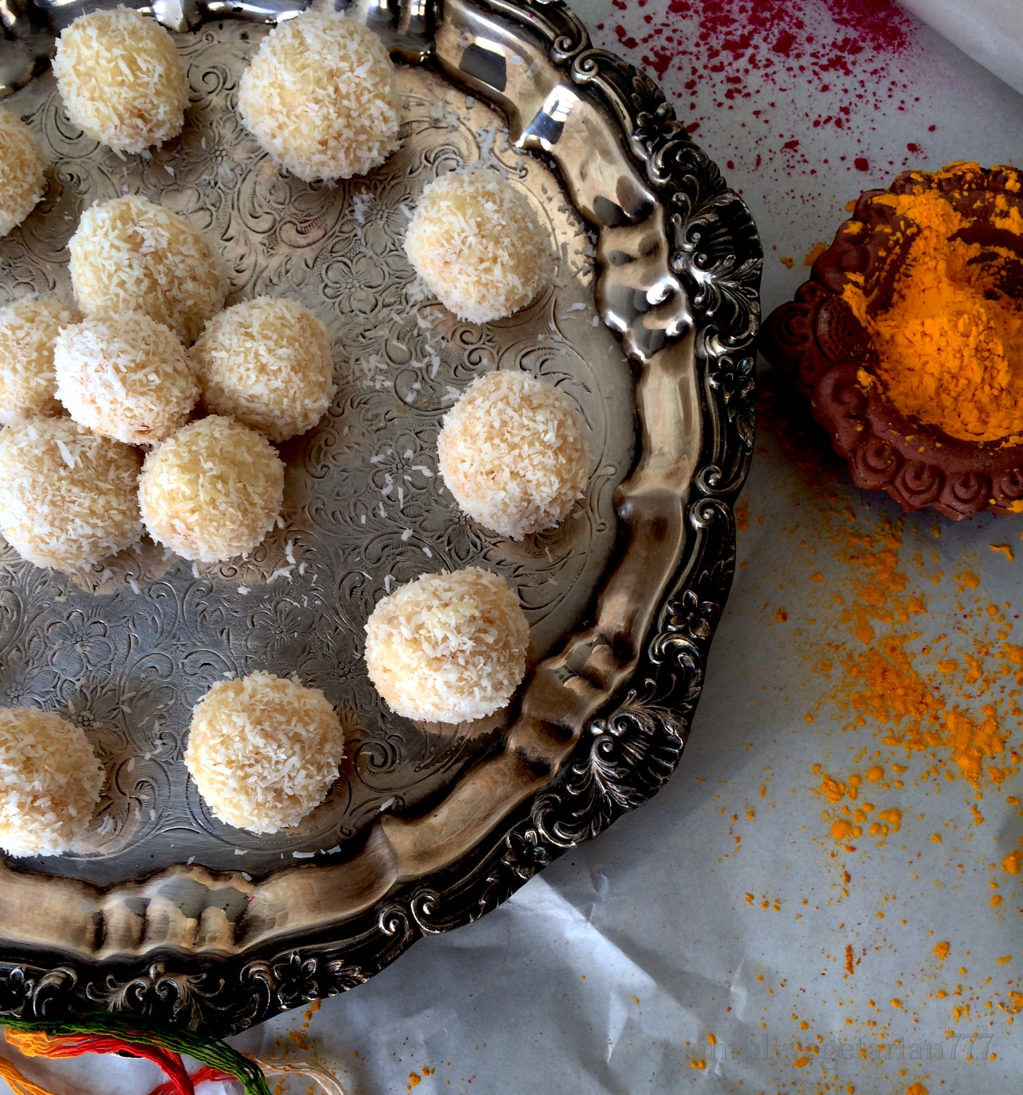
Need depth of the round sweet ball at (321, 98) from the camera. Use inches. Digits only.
11.5
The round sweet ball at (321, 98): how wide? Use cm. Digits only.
3.5
